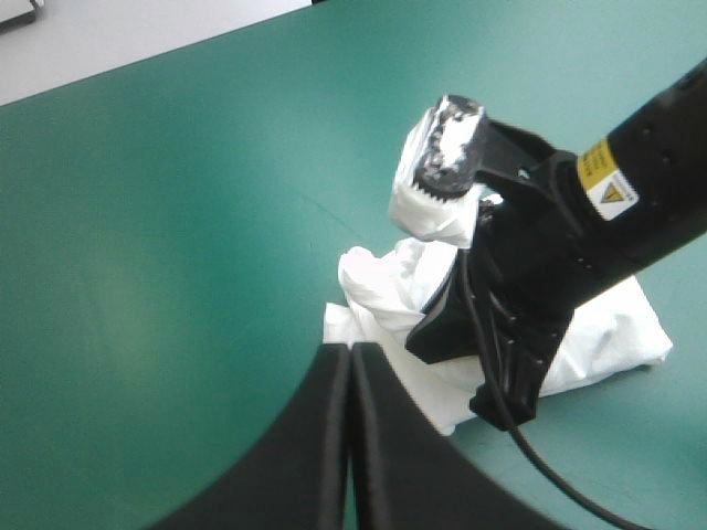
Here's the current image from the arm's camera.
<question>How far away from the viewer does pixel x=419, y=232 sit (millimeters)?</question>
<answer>about 255 mm</answer>
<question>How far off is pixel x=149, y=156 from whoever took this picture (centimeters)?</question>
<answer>about 57.0 cm</answer>
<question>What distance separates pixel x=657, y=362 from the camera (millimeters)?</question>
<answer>about 407 mm</answer>
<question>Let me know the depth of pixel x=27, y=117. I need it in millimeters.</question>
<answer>about 618 mm</answer>
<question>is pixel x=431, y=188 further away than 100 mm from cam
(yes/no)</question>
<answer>yes</answer>
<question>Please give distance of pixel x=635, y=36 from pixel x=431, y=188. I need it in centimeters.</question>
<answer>about 45.9 cm</answer>
